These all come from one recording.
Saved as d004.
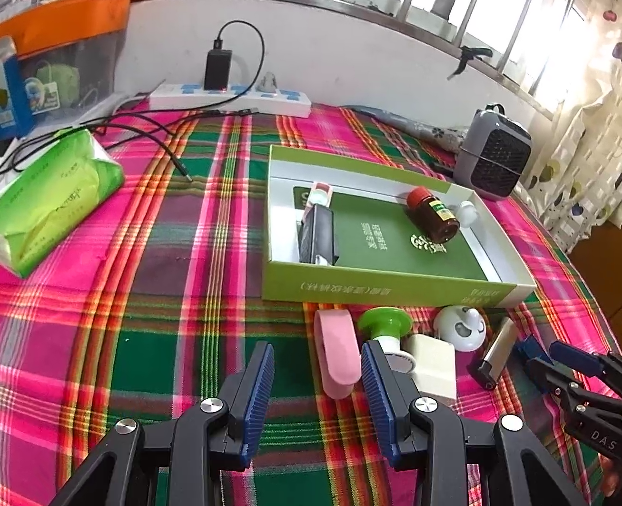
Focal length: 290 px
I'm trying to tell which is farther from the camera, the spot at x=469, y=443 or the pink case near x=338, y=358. pink case near x=338, y=358
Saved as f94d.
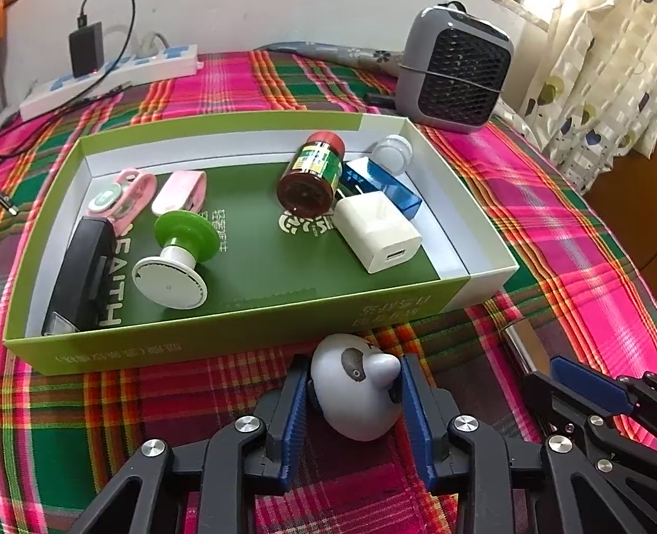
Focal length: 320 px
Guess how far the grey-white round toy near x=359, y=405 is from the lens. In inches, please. 4.0
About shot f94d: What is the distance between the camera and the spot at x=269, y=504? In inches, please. 3.7
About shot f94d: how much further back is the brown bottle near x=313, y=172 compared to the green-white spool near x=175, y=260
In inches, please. 1.9
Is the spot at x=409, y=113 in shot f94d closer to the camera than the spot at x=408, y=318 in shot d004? no
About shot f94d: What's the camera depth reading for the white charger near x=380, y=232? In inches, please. 6.2
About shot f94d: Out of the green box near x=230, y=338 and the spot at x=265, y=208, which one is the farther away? spot at x=265, y=208
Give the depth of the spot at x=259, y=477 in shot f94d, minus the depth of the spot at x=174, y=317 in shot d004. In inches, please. -3.6
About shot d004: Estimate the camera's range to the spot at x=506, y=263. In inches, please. 10.0
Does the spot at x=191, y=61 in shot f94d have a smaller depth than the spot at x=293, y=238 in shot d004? no
